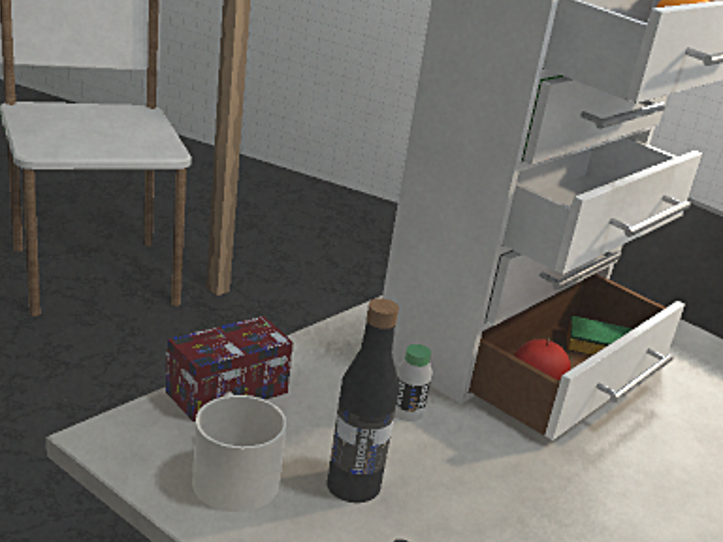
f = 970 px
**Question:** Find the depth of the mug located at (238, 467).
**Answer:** About 0.982 m.

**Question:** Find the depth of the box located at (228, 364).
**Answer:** About 1.126 m.

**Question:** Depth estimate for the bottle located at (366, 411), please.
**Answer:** About 0.985 m.

